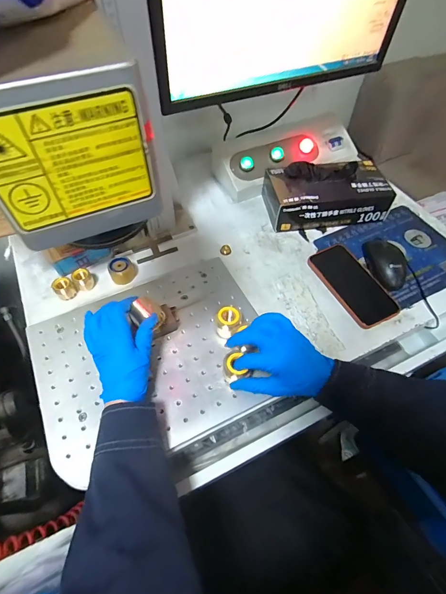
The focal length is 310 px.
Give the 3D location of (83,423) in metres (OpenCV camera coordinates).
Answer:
(-0.184, 0.166, 0.404)

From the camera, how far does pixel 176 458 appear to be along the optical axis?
0.432 metres

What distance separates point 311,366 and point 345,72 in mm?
538

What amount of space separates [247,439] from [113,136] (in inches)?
16.84

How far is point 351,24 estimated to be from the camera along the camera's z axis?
0.552 metres

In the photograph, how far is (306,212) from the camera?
0.603 m

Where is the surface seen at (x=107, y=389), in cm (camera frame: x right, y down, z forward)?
(-14.7, 11.6, 38.9)

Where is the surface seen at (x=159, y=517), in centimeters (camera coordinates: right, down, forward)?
(-6.5, 22.6, 31.3)

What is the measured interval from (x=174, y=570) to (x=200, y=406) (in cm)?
17.3

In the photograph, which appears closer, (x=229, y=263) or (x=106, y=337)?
(x=106, y=337)

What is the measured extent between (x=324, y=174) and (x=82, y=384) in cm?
54.5

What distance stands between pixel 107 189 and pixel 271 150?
0.575m

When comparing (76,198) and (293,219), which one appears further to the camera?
(293,219)

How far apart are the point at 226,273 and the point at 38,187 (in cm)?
40.1

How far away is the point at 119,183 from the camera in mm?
197

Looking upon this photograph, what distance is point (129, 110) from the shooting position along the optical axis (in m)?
0.168

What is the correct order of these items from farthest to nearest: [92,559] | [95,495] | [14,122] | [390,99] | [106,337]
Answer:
[390,99], [106,337], [95,495], [92,559], [14,122]

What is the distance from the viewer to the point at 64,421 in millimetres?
405

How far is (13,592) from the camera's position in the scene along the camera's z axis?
0.435 metres

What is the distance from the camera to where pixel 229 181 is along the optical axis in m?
0.672

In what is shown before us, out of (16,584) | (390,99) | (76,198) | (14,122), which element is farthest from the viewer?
(390,99)

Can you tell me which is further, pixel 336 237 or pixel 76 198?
pixel 336 237

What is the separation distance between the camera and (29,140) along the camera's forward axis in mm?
157
